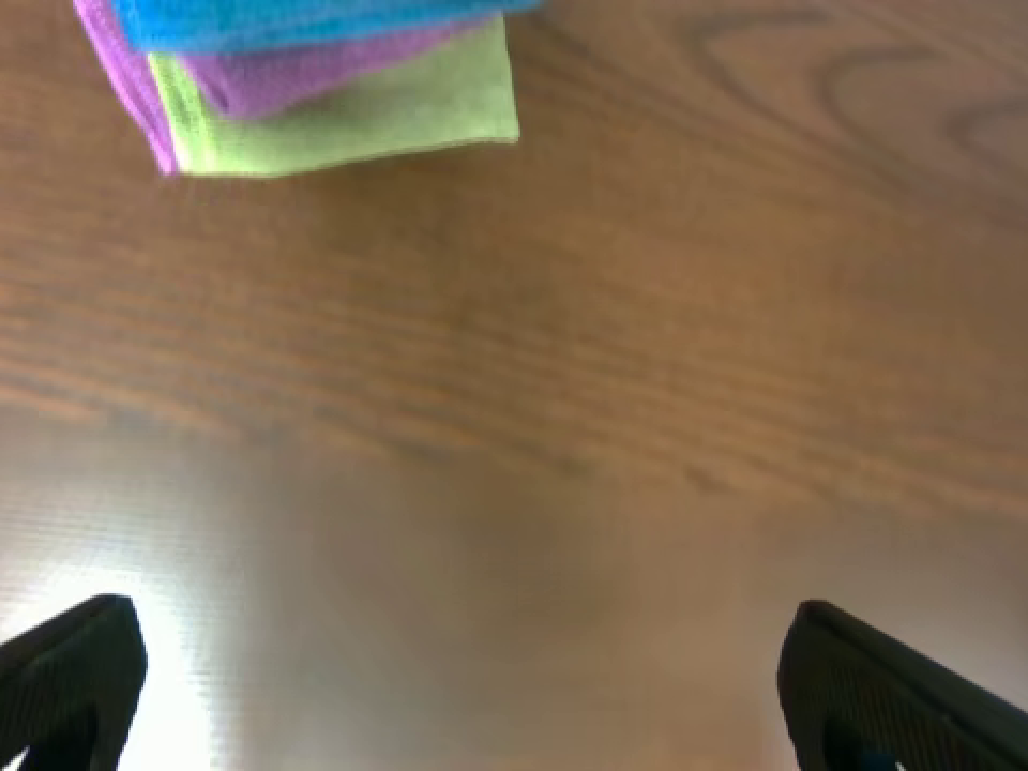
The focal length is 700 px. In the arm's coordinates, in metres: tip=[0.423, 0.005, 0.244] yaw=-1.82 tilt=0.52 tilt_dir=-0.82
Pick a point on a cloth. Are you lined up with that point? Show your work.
Cloth: at (437, 103)
Spot straight below the gripper: (297, 442)
Offset right in the image ≈ 0.054 m
Offset up in the image ≈ 0.151 m
Image right, in the arm's axes = (cos(yaw), sin(yaw)) = (cos(-1.82), sin(-1.82)) = (-0.247, -0.969)
Image up, in the arm's axes = (-sin(yaw), cos(yaw)) = (0.969, -0.247)
Move = offset right · image right + offset up · image up = 0.054 · (-0.247, -0.969) + 0.151 · (0.969, -0.247) = (0.133, -0.090) m
Goal = tip + move = (0.423, 0.005) + (0.133, -0.090) = (0.556, -0.085) m
Length of the move = √(0.133² + (-0.090)²) = 0.161 m
Lined up (within 0.02 m)? 0.161 ≥ 0.02, so no
